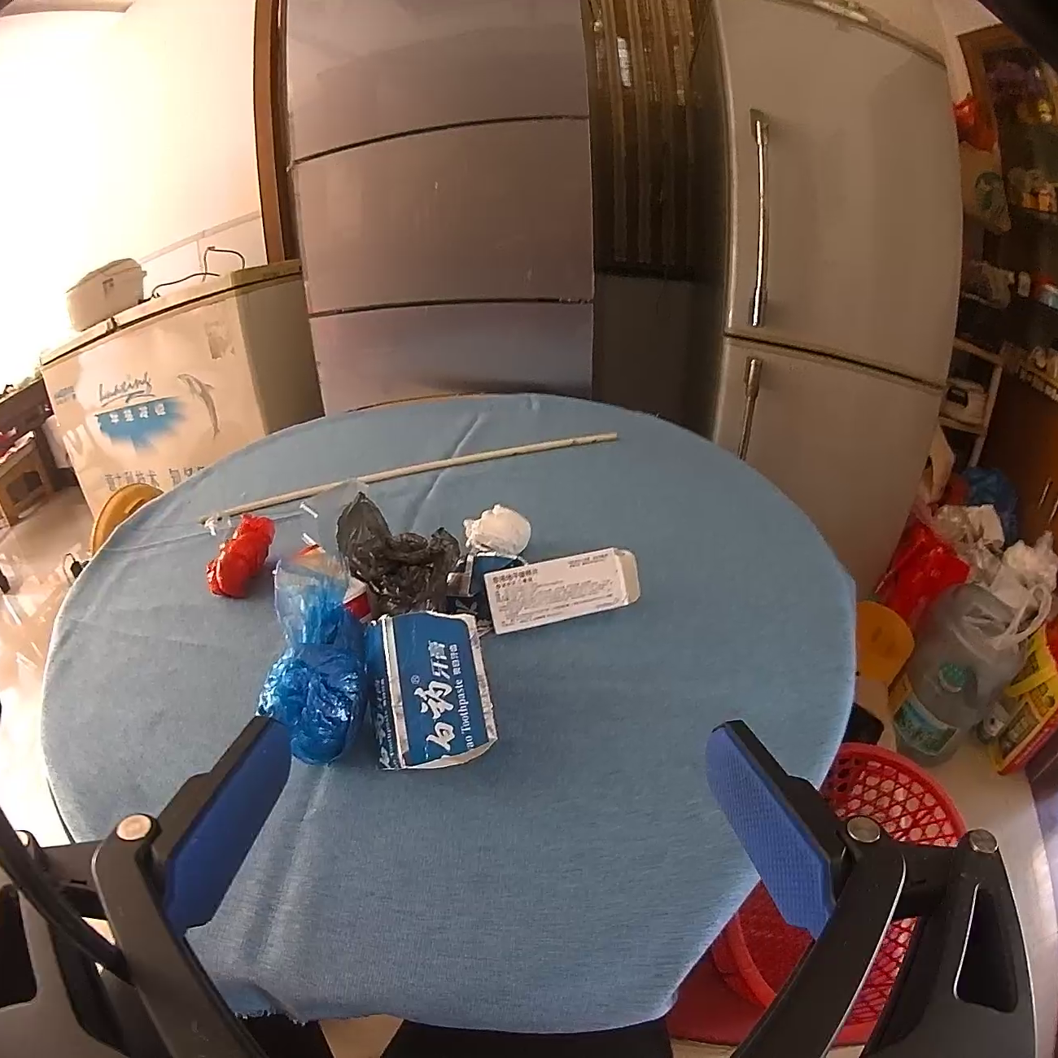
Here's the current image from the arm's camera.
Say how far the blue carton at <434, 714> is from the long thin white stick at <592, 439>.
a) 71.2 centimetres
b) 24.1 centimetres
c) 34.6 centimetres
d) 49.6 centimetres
d
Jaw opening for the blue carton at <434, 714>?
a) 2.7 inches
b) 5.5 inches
a
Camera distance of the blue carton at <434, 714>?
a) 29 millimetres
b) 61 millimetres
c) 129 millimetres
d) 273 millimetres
d
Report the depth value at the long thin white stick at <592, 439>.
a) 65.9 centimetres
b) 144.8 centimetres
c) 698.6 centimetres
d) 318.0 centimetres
a
